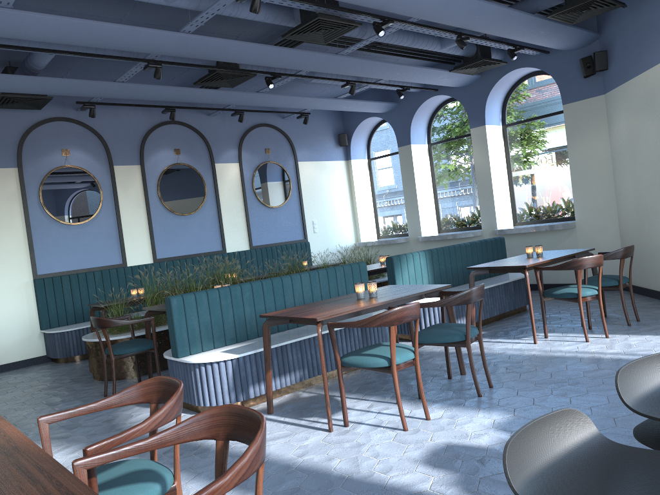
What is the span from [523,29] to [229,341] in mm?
4970

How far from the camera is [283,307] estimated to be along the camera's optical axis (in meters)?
5.26

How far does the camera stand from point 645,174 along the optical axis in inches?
270

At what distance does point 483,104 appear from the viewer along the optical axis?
30.0 feet

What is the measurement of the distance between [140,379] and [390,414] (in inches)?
119

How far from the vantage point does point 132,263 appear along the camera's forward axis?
8.69m

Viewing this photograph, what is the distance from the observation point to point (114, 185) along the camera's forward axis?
8.56 meters

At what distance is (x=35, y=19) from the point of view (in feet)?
16.2

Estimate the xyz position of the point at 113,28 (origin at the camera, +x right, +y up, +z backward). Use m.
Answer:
(-2.02, 2.04, -5.34)

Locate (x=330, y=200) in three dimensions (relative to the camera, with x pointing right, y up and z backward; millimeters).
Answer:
(6, 927, -11337)

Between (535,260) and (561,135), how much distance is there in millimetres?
3737

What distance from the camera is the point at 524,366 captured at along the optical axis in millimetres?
4742

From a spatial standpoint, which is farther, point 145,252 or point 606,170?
point 145,252

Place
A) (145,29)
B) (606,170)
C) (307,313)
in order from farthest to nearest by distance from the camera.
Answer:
(606,170) → (145,29) → (307,313)

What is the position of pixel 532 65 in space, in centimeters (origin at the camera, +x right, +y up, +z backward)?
(300, 269, -846)

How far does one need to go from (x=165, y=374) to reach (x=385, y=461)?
3.62 m

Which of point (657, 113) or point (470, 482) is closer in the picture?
point (470, 482)

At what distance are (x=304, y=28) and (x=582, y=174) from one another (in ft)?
15.1

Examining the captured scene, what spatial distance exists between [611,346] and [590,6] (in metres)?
3.84

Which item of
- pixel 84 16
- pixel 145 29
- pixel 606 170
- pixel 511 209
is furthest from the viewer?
pixel 511 209

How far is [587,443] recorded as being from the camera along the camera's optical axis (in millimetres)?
1303

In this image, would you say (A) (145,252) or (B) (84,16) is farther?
(A) (145,252)

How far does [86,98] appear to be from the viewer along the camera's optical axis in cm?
839
